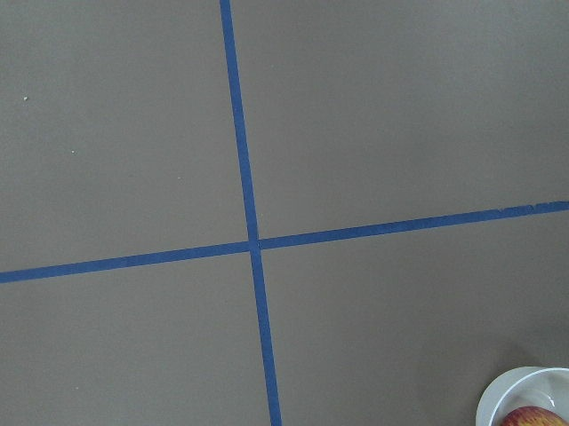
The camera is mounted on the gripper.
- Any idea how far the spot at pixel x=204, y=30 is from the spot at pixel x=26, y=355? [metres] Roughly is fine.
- 0.35m
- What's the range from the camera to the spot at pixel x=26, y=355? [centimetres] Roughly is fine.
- 39cm
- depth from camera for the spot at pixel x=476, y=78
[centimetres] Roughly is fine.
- 42cm
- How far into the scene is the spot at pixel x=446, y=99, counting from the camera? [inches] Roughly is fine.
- 17in
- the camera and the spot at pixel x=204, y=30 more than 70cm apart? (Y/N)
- N
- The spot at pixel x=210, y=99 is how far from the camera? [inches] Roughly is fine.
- 16in
